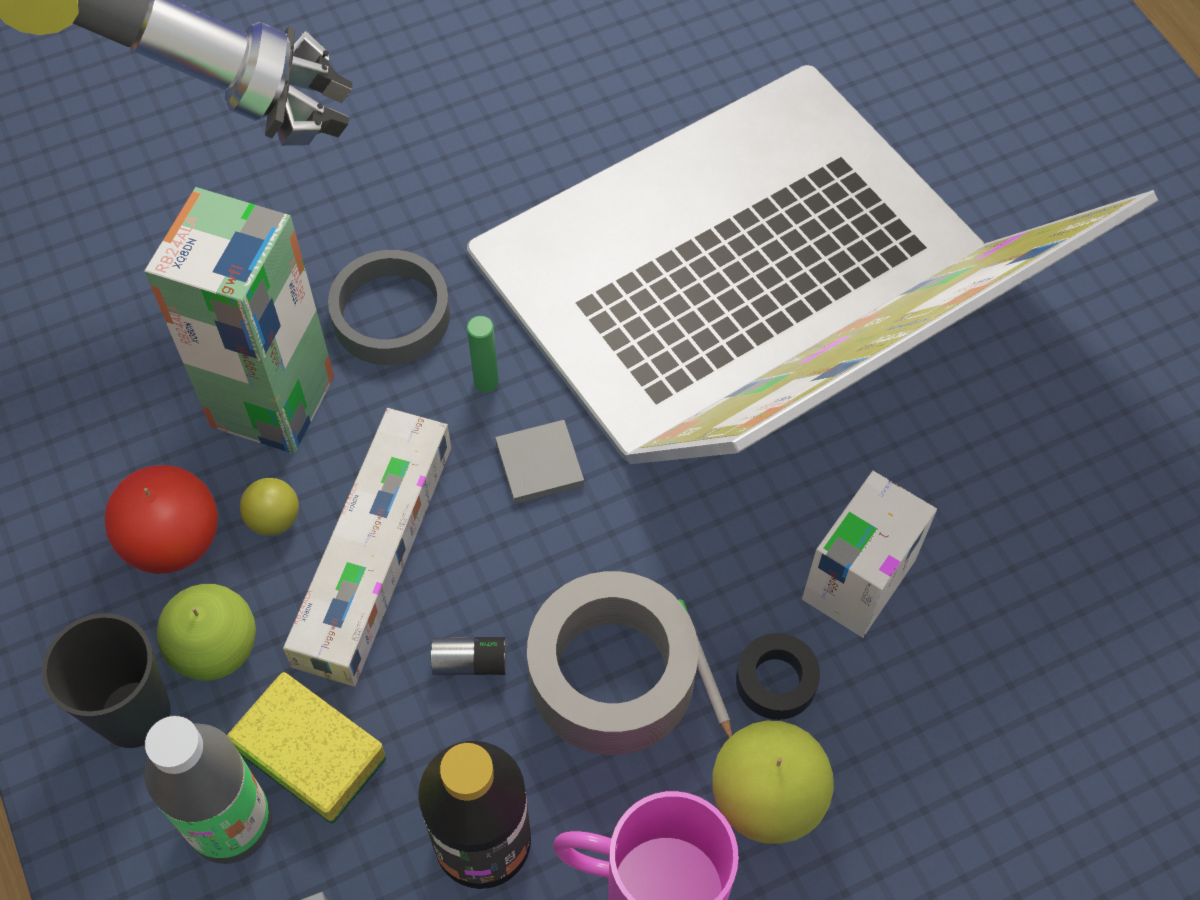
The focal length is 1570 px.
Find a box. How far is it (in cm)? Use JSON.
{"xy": [867, 553], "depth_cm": 104.6}
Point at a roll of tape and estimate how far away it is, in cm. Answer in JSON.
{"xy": [385, 268], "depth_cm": 124.6}
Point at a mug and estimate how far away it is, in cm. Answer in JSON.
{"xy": [661, 851], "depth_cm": 103.0}
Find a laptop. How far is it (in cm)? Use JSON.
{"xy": [750, 271], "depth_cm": 124.5}
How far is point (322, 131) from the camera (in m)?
1.12
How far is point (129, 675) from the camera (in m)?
1.08
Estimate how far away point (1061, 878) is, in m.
1.03
